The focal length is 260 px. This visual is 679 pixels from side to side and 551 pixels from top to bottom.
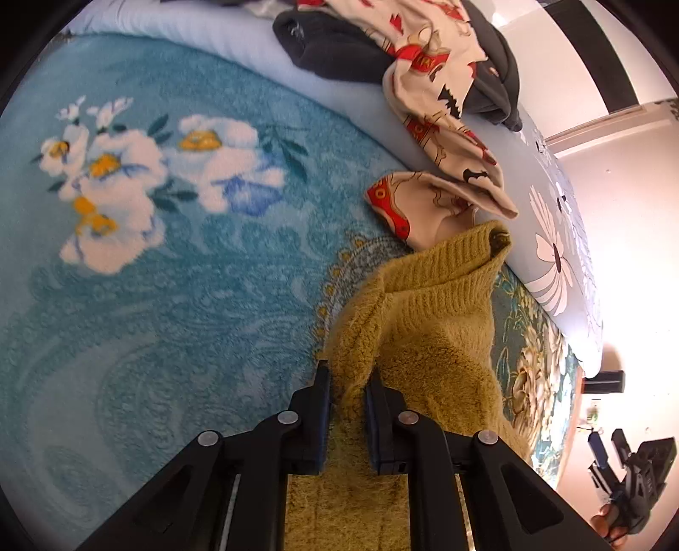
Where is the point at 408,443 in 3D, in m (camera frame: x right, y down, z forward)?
(0.020, 0.046, 0.070)

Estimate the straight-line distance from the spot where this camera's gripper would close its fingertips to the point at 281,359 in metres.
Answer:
0.046

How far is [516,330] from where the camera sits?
0.313 meters

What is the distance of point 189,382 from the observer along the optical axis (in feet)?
0.412

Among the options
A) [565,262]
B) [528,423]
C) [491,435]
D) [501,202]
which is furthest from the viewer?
[565,262]

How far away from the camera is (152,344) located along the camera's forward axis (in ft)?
0.388

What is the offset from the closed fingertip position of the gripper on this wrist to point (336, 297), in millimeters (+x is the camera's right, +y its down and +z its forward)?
(-5, -35, 49)

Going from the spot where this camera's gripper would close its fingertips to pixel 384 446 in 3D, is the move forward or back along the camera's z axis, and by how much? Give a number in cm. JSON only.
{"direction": "back", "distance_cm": 6.2}

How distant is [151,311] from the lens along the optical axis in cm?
12.0

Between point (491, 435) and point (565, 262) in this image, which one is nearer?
point (491, 435)

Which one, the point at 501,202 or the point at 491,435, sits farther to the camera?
the point at 501,202

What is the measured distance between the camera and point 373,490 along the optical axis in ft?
0.339

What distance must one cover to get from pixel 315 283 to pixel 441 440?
0.423 ft

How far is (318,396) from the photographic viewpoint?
91mm

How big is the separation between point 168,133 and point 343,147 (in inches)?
5.81

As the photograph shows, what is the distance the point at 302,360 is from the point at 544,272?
373mm

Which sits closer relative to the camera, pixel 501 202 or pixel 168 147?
pixel 168 147

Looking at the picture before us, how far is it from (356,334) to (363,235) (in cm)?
10.0

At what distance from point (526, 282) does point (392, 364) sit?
31.9 cm

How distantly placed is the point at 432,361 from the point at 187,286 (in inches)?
5.73

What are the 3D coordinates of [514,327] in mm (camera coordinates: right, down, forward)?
(242, 43, 311)

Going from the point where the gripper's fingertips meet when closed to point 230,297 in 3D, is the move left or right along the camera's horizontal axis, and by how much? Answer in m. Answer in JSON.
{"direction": "left", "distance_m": 0.067}

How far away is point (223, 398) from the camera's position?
0.440 ft

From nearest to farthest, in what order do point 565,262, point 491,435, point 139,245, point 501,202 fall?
point 491,435 → point 139,245 → point 501,202 → point 565,262

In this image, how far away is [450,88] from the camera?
15.8 centimetres

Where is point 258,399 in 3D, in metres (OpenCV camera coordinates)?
(-0.052, 0.062, 0.144)

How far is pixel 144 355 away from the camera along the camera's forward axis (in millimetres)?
115
